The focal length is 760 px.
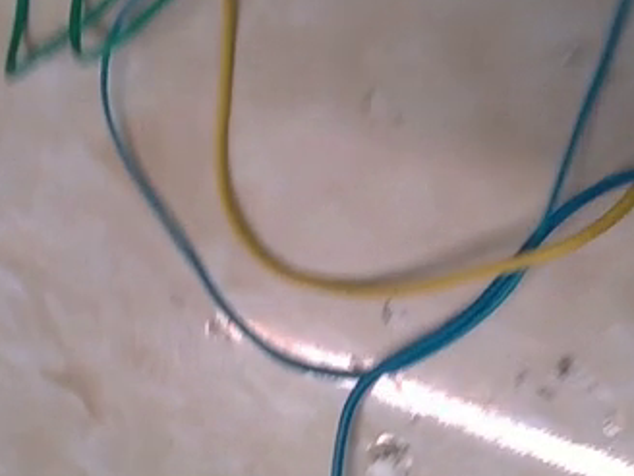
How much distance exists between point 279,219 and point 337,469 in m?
0.070

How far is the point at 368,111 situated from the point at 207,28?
0.053 metres

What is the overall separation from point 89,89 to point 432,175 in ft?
0.359

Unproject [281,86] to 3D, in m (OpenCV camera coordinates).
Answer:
(-0.009, -0.040, 0.204)

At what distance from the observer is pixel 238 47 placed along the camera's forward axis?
0.208 meters

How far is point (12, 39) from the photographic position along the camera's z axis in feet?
0.795

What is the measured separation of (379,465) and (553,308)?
6.5cm

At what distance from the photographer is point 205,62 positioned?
213 mm

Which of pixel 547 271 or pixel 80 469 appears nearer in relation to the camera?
pixel 547 271

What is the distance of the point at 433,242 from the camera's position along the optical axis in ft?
0.625

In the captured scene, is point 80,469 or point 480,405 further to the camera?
point 80,469

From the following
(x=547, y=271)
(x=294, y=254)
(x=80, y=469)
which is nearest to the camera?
(x=547, y=271)

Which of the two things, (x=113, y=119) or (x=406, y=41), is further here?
(x=113, y=119)

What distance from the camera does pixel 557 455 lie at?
0.183m

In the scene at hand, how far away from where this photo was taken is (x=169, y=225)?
0.225m

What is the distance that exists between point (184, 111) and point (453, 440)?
116 mm

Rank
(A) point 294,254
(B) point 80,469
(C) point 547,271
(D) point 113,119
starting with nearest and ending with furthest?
1. (C) point 547,271
2. (A) point 294,254
3. (D) point 113,119
4. (B) point 80,469

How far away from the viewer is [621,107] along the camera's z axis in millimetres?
167

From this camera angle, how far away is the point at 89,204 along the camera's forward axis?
0.778 ft

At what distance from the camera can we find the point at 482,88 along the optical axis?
0.181 meters

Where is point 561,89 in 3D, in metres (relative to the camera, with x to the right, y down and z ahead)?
(0.056, -0.034, 0.173)

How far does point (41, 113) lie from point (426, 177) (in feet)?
0.414

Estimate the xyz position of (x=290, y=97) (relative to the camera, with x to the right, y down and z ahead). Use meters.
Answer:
(-0.007, -0.037, 0.203)
